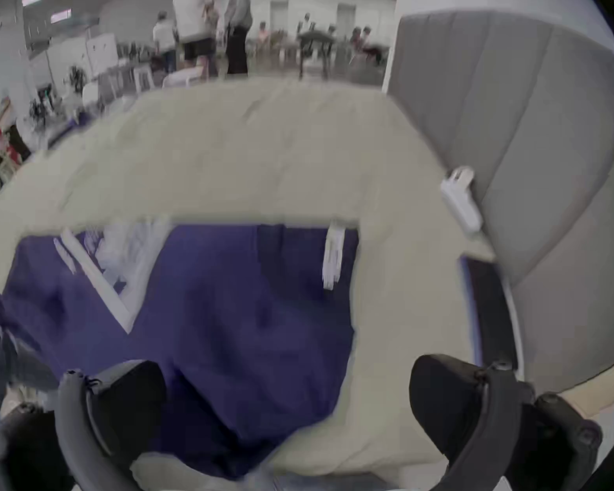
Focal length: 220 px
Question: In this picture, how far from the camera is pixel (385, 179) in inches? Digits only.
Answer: 14.9

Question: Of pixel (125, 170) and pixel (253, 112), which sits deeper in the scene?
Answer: pixel (253, 112)

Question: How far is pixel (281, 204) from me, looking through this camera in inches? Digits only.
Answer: 12.2

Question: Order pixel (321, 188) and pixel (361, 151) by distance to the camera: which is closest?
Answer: pixel (321, 188)

